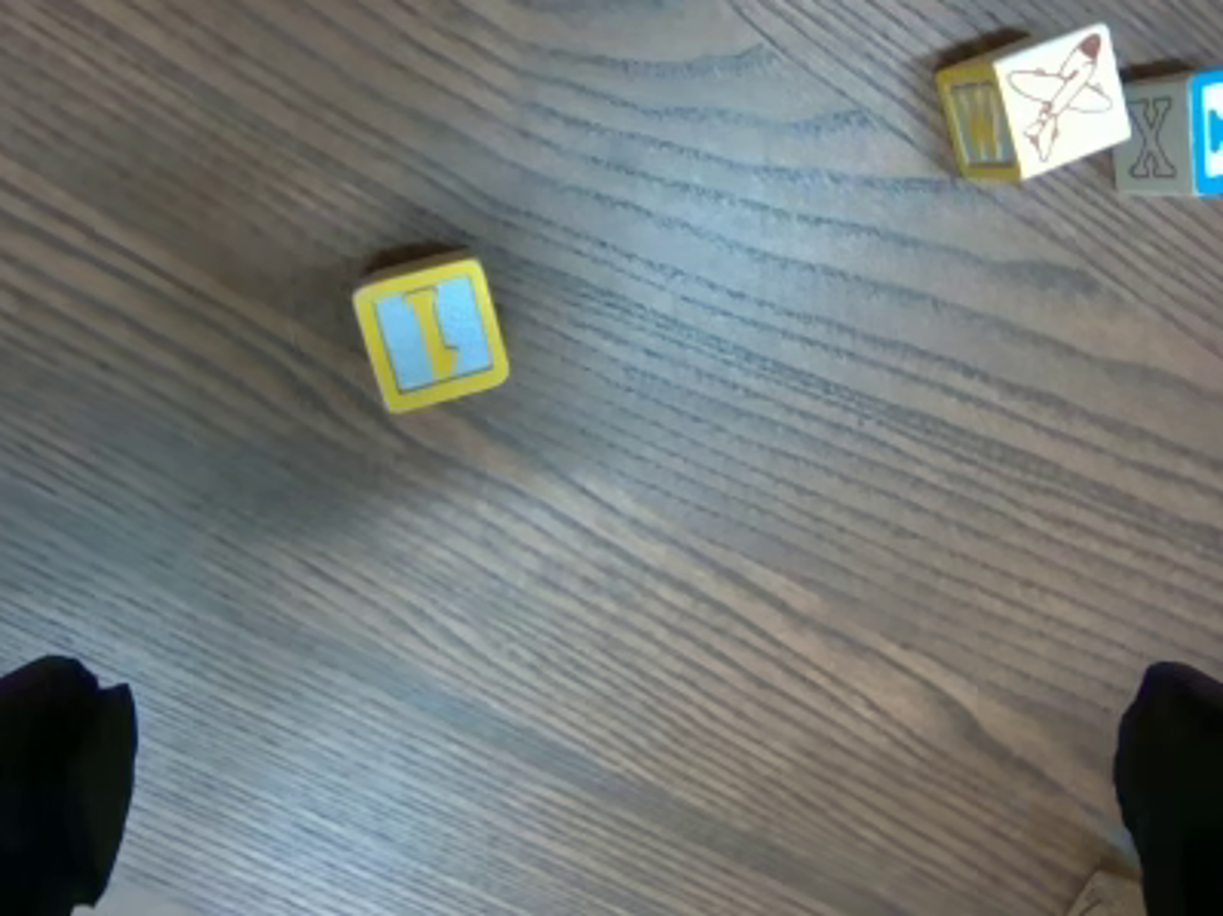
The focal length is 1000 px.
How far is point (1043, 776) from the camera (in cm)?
31.1
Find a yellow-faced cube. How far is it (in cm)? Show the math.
Position in the image: (424, 314)
Opposite edges: (412, 266), (449, 398)
Span in pixels = sqrt((449 - 412)^2 + (398 - 266)^2) = 137 px
Real span: about 3.1 cm
Depth = focal length * real span / span in pixels = 1000 * 3.1 / 137 = 22.6 cm
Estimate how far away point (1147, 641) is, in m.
0.31
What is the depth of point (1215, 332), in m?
0.29
